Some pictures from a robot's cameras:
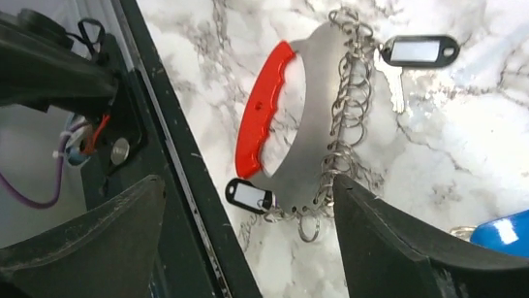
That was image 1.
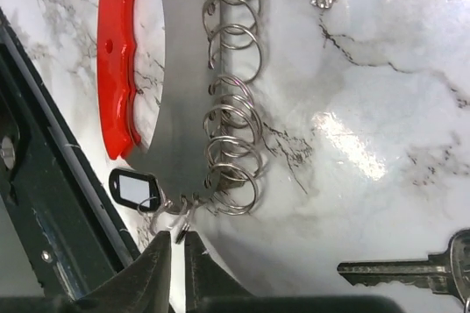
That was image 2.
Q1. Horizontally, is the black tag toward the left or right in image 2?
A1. Left

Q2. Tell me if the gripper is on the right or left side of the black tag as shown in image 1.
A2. Left

